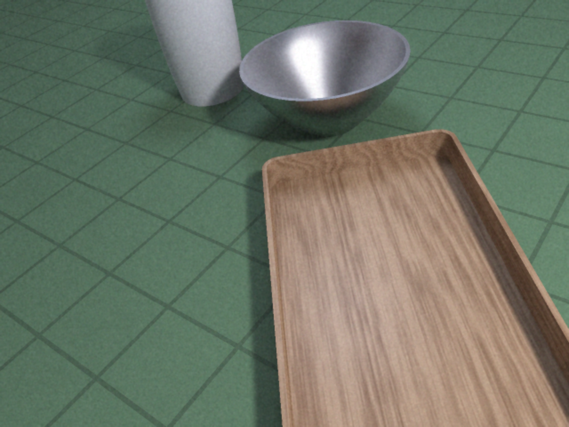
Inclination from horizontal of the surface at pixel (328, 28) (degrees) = 75
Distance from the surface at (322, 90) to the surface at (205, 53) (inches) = 3.8
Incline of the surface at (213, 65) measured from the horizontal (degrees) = 86
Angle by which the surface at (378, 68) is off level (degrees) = 54
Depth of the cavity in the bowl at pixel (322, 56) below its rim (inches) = 1.9
